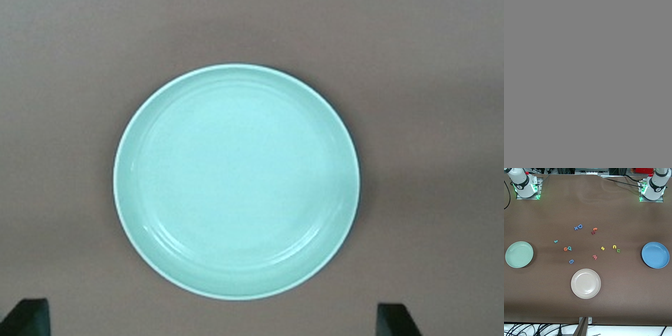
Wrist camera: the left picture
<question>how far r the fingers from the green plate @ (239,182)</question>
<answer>approx. 12.0 inches</answer>
